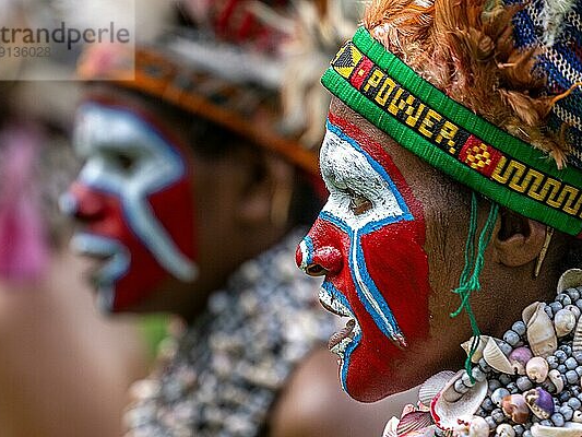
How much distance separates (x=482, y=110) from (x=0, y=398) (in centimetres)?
593

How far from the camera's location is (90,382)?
9034 mm

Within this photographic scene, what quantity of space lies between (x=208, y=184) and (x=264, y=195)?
0.20 metres

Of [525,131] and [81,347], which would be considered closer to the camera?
[525,131]

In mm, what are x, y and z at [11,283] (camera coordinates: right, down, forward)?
(-1159, 269, 9558)

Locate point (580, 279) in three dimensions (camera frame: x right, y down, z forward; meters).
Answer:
(0.44, 0.09, 3.53)

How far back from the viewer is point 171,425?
679 centimetres

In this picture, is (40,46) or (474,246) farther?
(40,46)

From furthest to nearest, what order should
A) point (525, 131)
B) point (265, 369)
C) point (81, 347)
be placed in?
point (81, 347), point (265, 369), point (525, 131)

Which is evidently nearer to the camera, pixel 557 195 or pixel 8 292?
pixel 557 195

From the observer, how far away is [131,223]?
7045mm

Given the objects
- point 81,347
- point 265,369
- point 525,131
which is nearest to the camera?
point 525,131

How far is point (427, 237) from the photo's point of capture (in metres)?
3.46

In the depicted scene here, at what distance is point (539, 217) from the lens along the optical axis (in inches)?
135

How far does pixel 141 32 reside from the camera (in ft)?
23.9

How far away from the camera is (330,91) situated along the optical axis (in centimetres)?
362

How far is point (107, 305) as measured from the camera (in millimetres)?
7260

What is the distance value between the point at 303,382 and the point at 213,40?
129 cm

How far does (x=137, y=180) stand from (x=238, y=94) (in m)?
0.46

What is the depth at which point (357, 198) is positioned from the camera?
3.59m

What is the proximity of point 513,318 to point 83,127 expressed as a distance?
394 centimetres

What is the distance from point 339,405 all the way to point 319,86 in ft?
2.74

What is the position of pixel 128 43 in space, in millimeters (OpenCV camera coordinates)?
(-509, -548, 7213)
